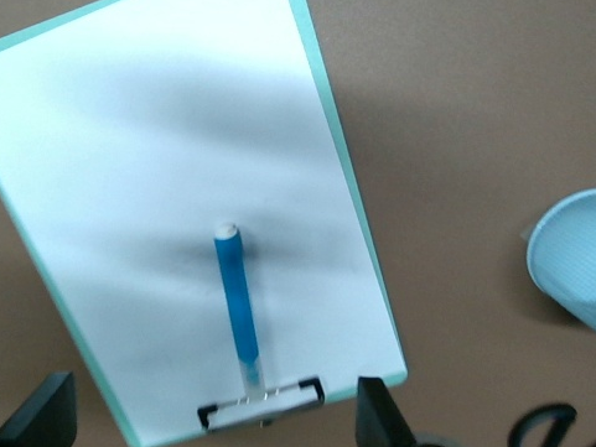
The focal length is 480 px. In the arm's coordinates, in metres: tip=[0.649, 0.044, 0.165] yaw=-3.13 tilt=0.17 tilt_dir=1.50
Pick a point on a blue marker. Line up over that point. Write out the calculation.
Blue marker: pixel (228, 237)
Where the gripper would land: (236, 239)
Offset right in the image ≈ -0.005 m
Offset up in the image ≈ 0.002 m
Image right, in the arm's axes = (cos(yaw), sin(yaw)) = (cos(-3.13), sin(-3.13)) = (-1.000, -0.012)
Image up, in the arm's axes = (-sin(yaw), cos(yaw)) = (0.012, -1.000)
Move = offset right · image right + offset up · image up = -0.005 · (-1.000, -0.012) + 0.002 · (0.012, -1.000) = (0.005, -0.002) m
Goal = tip + move = (0.649, 0.044) + (0.005, -0.002) = (0.654, 0.042) m
Distance to move = √(0.005² + (-0.002)²) = 0.005 m
Lined up to begin with (within 0.02 m)? 0.005 < 0.02, so yes
